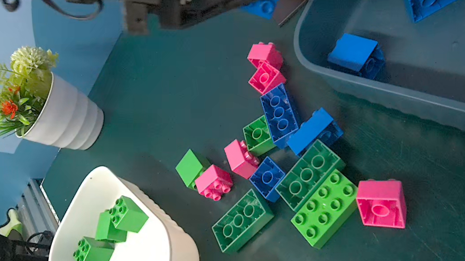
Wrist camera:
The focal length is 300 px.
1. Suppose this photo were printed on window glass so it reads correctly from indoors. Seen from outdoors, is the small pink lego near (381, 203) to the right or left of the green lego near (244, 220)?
left
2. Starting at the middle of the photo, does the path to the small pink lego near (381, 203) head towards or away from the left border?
away from
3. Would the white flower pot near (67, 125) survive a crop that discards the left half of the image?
no
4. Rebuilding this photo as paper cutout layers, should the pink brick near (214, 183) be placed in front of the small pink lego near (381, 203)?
no
